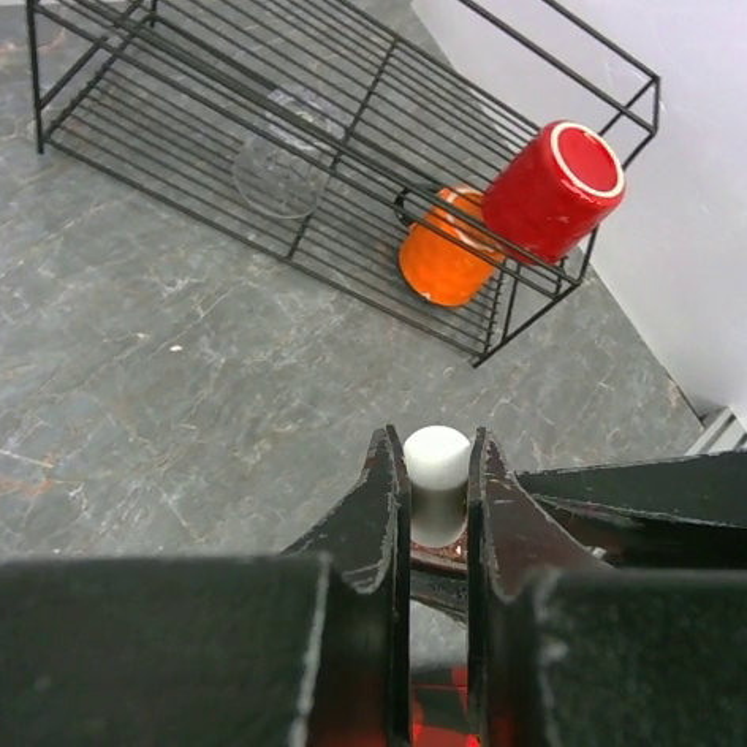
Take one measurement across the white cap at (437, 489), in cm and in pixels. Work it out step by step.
Real span ≈ 3.0 cm
Edge pixels: (437, 426), (437, 548)
Span in the image = 548 - 426 = 122 px
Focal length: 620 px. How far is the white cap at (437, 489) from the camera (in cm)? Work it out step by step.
Depth = focal length × real span / span in the image = 620 × 3.0 / 122 = 15.2 cm
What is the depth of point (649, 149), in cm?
73.0
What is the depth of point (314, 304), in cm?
57.1
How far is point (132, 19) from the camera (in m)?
0.58
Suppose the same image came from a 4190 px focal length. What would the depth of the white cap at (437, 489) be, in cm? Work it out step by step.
Depth = focal length × real span / span in the image = 4190 × 3.0 / 122 = 103.0 cm
